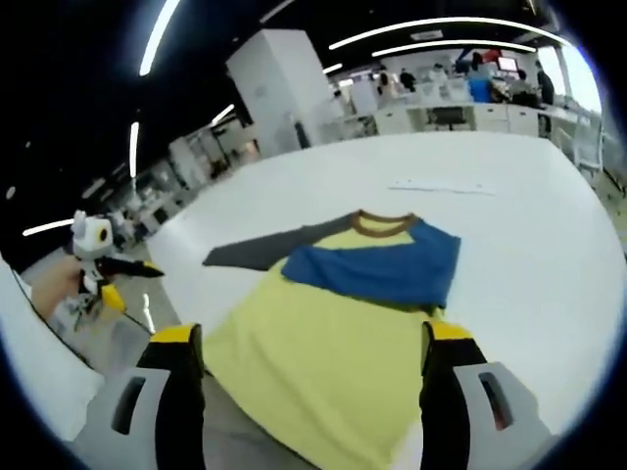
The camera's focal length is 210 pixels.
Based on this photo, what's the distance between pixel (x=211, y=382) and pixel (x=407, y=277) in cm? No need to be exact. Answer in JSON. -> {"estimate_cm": 37}
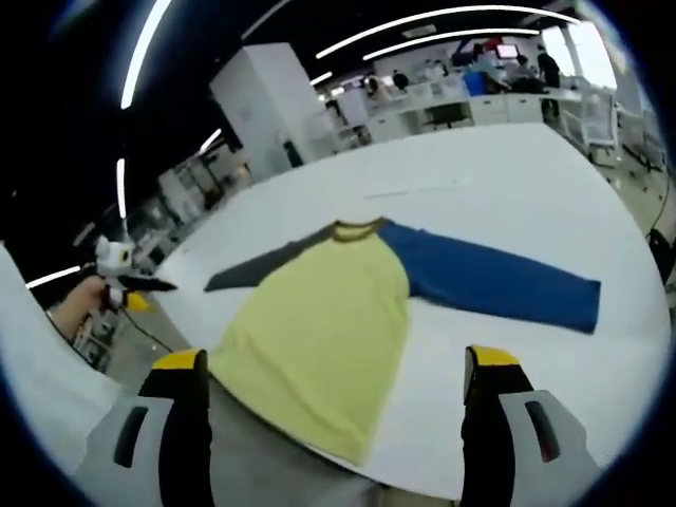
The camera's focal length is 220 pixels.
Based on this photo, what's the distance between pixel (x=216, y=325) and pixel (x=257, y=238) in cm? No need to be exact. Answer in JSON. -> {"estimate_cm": 37}
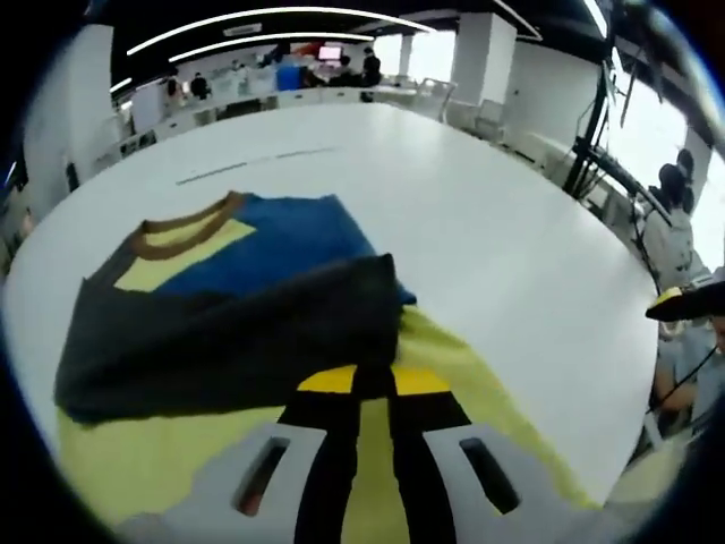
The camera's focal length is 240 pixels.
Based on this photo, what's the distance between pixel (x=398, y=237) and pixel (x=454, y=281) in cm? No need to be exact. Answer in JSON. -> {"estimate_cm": 6}
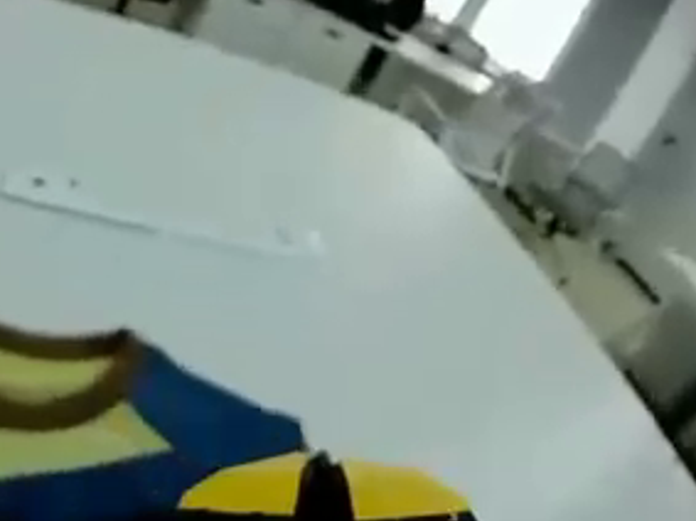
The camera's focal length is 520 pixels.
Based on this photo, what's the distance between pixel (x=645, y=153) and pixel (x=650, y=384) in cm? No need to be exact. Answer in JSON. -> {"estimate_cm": 309}
